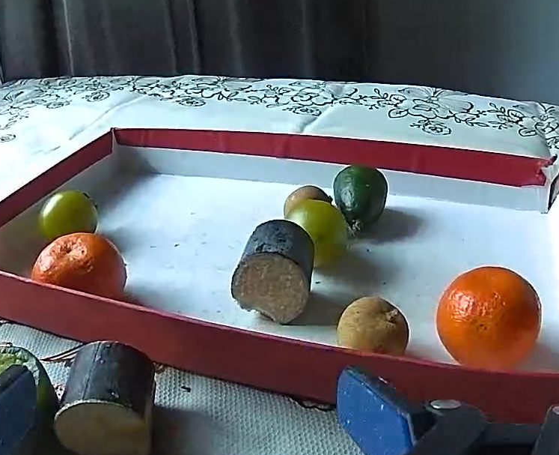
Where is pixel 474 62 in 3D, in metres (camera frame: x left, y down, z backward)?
(-0.420, -0.343, -1.103)

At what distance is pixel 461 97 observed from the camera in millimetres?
540

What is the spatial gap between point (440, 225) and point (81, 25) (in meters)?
0.66

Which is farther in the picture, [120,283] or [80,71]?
[80,71]

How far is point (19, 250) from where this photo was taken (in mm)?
304

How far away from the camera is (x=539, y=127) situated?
18.83 inches

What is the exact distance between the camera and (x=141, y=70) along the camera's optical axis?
0.89 m

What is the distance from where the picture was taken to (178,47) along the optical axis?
926mm

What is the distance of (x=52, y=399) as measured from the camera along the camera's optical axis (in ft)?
0.59

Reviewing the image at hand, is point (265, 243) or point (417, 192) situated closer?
point (265, 243)

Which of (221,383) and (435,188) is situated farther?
(435,188)

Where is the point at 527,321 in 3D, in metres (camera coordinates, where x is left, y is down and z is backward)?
(-0.097, 0.035, -0.200)

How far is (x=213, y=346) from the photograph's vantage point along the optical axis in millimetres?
203

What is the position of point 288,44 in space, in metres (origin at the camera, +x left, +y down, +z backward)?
(-0.028, -0.397, -1.182)

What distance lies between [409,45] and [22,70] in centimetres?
83.2

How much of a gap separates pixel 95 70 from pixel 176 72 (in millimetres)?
168

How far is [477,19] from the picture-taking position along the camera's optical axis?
105.9 cm

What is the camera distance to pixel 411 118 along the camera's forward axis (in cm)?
48.6

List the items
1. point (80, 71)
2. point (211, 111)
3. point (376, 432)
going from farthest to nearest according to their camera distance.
1. point (80, 71)
2. point (211, 111)
3. point (376, 432)

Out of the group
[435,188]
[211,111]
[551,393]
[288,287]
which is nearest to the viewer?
[551,393]

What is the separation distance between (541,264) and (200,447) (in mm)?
202

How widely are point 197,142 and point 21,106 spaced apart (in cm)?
31.3

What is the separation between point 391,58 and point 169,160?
98.2cm
